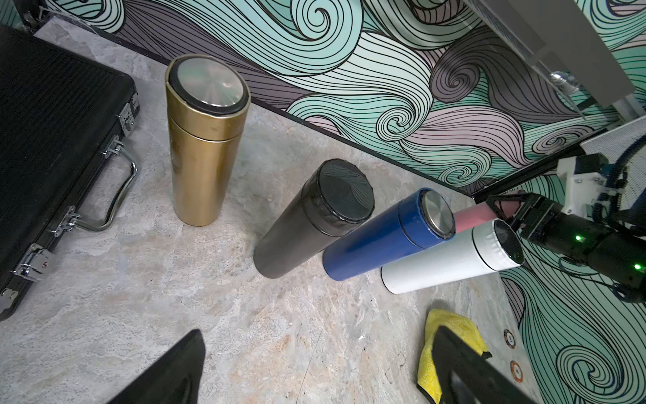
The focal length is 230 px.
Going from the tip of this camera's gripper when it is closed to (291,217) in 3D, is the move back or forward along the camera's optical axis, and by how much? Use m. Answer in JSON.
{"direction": "forward", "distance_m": 0.138}

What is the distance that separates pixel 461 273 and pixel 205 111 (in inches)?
15.29

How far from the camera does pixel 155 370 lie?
70 mm

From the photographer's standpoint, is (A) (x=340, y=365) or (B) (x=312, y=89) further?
(B) (x=312, y=89)

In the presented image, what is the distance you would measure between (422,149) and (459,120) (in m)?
0.12

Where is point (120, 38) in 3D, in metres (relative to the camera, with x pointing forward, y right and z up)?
(0.431, -0.379, 0.300)

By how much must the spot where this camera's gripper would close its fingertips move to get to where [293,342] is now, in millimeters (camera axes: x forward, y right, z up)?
(246, -39, -143)

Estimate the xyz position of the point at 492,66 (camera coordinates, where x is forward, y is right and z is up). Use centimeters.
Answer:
(47.9, 36.8, 27.7)

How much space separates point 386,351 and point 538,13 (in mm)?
494

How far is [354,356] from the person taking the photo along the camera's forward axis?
0.38 metres

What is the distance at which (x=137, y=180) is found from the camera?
13.07 inches

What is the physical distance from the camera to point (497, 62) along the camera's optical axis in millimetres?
470

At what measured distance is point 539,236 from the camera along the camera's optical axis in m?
0.35

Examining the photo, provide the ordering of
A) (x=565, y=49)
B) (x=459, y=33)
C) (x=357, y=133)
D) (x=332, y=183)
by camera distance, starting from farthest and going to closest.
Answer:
(x=357, y=133)
(x=459, y=33)
(x=565, y=49)
(x=332, y=183)

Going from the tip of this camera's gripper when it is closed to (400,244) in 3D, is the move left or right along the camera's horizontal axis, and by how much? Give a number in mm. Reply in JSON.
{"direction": "right", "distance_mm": 100}

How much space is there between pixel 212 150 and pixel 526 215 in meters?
0.47

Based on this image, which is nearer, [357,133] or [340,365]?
[340,365]

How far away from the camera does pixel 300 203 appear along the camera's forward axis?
21.4 cm

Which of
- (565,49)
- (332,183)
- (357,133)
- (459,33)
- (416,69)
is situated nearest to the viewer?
(332,183)

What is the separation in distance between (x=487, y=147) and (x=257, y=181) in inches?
26.65

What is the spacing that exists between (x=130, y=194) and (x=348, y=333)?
392 millimetres

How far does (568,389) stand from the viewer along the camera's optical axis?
1.868 feet

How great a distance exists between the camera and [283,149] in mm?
487

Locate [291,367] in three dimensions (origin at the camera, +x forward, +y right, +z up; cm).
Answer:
(32.6, -4.0, -21.8)

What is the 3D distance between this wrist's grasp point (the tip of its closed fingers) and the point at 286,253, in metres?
0.18

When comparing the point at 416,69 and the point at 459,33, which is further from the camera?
the point at 416,69

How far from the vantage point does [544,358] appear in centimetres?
61.7
